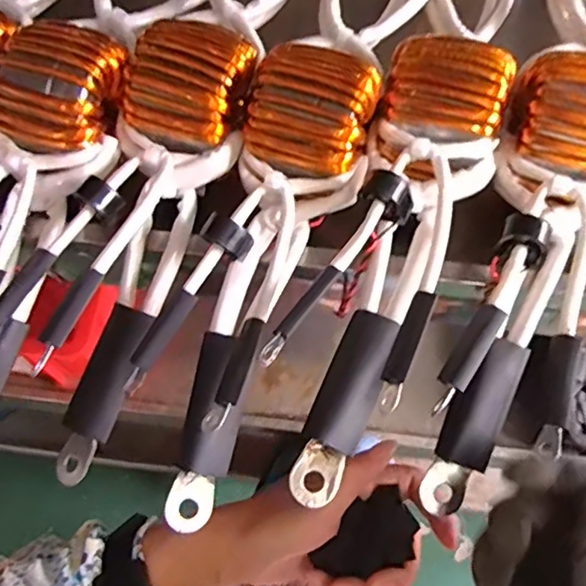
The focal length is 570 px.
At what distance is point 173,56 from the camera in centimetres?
29.2

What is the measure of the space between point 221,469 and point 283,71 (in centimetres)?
20.4

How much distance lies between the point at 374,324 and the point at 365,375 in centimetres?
2.7

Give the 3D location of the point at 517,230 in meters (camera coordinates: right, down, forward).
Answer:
(0.109, -0.030, 0.276)

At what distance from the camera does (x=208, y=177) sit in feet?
1.011

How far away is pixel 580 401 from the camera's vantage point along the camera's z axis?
690 mm

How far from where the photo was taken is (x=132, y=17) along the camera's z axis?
33.4cm

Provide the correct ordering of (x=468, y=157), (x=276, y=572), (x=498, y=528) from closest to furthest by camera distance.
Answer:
(x=498, y=528) < (x=468, y=157) < (x=276, y=572)

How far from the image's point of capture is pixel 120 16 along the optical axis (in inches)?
13.03

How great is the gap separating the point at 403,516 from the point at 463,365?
11.6 centimetres

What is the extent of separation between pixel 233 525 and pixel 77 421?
0.356ft

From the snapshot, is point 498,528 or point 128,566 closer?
point 498,528

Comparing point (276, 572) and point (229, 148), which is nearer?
point (229, 148)

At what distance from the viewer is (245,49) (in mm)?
308

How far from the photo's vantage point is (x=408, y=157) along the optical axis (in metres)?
0.287

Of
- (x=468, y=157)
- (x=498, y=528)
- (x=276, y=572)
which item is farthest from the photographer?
(x=276, y=572)

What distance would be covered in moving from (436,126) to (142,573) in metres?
0.303

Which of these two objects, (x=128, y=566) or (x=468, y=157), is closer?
(x=468, y=157)

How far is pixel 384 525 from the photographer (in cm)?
32.4

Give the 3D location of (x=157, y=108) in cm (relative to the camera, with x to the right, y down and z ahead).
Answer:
(-7.3, -9.9, 30.6)

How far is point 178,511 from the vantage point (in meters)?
0.284

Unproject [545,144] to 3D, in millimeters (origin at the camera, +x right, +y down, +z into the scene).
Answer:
(130, -76, 293)

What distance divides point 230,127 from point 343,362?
137 millimetres
